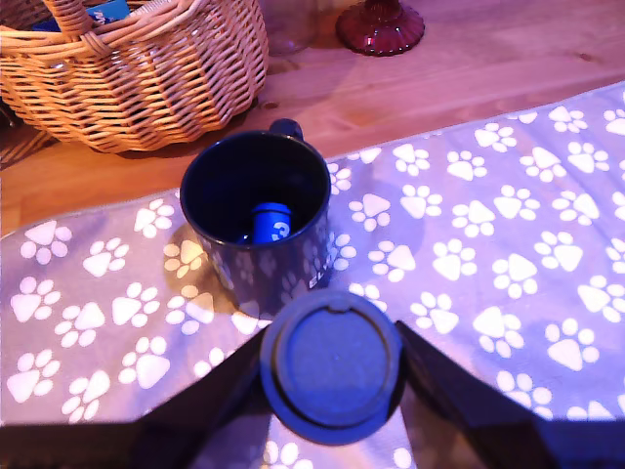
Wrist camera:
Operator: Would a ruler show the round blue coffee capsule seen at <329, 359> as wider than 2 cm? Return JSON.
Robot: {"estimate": true}
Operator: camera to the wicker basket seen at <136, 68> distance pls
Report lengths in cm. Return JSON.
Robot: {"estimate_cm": 29.7}
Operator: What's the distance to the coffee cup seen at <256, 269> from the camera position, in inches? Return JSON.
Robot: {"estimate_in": 9.3}
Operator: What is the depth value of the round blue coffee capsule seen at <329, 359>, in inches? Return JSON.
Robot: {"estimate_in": 4.1}
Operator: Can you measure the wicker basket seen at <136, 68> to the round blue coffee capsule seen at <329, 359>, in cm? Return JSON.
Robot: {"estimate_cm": 27.1}
